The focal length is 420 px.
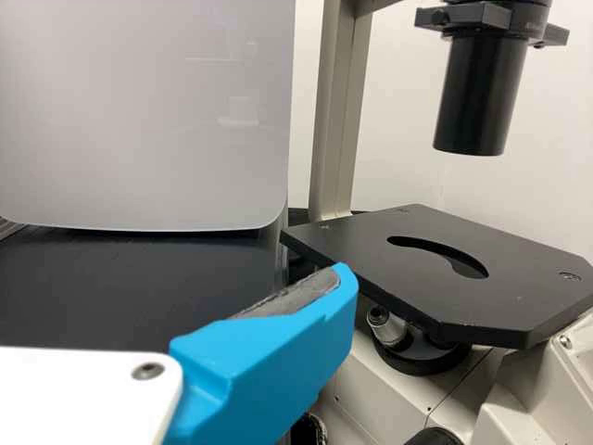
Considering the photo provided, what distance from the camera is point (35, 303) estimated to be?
30.4 cm

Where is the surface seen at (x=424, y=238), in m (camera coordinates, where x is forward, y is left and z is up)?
(0.344, -0.106, -0.014)

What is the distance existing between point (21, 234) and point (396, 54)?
2.056 ft

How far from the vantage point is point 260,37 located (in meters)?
0.335

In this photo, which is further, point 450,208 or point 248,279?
point 450,208

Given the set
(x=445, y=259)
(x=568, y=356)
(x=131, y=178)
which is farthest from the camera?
(x=131, y=178)

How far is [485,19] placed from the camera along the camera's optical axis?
8.87 inches

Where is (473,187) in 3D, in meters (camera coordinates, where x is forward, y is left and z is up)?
(0.745, -0.314, 0.061)

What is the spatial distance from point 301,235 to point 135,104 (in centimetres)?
18.0

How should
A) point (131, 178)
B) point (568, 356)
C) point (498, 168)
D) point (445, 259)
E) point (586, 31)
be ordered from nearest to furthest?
point (568, 356), point (445, 259), point (131, 178), point (586, 31), point (498, 168)

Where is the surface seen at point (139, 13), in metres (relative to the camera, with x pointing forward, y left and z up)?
(0.330, 0.123, 0.163)

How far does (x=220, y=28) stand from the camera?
0.333m

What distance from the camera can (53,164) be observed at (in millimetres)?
372

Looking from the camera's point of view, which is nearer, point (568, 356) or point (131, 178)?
point (568, 356)

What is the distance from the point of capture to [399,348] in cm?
32.3

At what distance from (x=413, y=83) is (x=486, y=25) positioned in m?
0.544

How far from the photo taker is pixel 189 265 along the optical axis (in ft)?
1.172

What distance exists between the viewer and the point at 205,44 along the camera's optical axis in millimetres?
338

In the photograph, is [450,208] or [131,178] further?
[450,208]

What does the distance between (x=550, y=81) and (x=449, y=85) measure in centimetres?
41.5

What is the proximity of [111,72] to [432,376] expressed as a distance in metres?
0.353

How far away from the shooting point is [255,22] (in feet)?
1.086

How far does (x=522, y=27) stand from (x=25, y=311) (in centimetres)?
36.8
